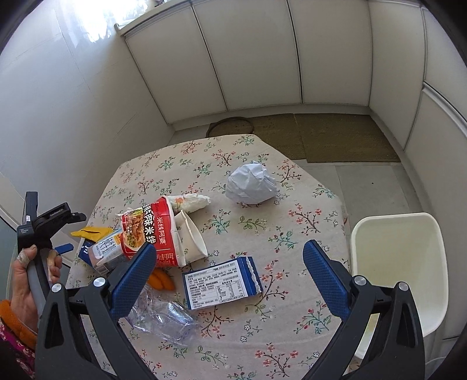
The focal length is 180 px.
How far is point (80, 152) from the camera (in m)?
0.486
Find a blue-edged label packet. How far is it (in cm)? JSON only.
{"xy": [221, 281], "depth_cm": 21.9}
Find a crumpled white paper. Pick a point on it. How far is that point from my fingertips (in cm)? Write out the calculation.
Where the fingertips would meet: at (231, 243), depth ≈ 12.9 cm
Crumpled white paper: at (251, 184), depth ≈ 26.7 cm
Forward = object depth − fingertip depth = 26.7 − 12.9 = 13.8 cm
Right of the fingertips ≈ 3.1 cm
Down from the fingertips ≈ -5.1 cm
Distance = √(forward² + right² + down²) = √(13.8² + 3.1² + (-5.1)²) = 15.0 cm
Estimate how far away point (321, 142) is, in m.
0.710
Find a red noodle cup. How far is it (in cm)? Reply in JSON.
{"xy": [151, 230], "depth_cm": 22.9}
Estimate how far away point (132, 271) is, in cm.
7.5
